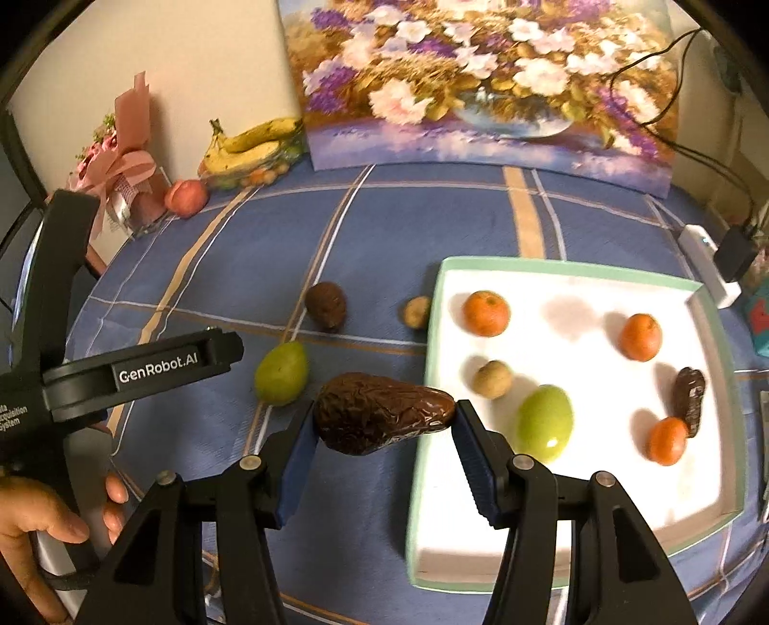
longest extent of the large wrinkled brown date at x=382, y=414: 5.1 cm
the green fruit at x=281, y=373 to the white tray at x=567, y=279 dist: 24.1 cm
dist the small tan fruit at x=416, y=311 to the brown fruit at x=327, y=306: 7.0 cm
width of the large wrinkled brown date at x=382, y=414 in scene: 2.9 cm
